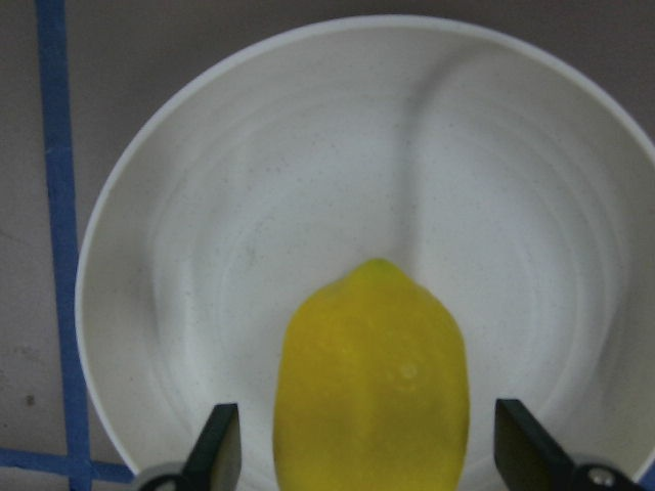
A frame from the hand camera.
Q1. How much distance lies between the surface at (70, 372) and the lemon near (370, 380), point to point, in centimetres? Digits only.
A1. 13.7

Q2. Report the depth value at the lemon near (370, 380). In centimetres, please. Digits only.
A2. 11.9

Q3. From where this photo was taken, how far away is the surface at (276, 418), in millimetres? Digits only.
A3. 137

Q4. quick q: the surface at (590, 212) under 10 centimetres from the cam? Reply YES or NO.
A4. NO

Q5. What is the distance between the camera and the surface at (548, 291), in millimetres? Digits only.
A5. 167

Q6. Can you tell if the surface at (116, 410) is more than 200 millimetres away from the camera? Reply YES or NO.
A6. NO

